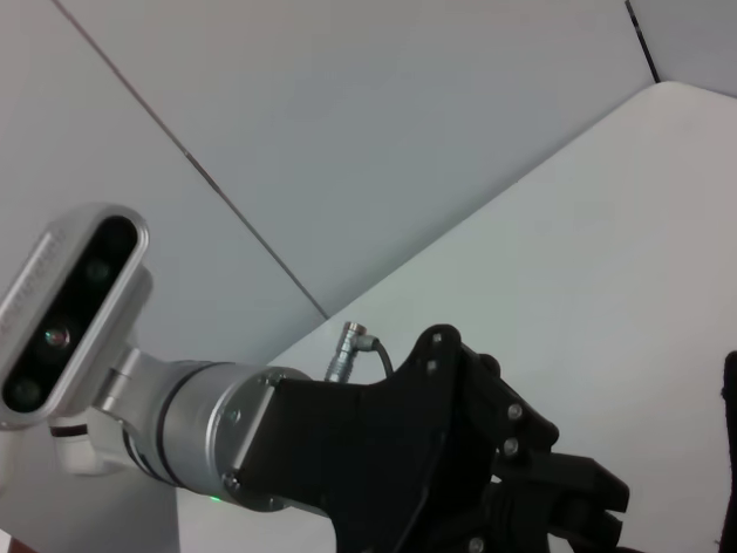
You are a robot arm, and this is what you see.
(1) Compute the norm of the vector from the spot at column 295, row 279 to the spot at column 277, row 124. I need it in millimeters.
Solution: About 149 millimeters, straight-line.
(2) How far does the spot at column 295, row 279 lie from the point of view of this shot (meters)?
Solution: That's 0.670 meters.
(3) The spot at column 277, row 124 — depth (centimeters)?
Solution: Depth: 59.6 centimeters.
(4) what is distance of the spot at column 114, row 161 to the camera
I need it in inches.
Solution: About 22.3 inches.
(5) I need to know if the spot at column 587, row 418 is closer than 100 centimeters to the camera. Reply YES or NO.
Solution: YES
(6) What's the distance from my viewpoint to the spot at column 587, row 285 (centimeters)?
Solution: Approximately 53.5 centimeters.
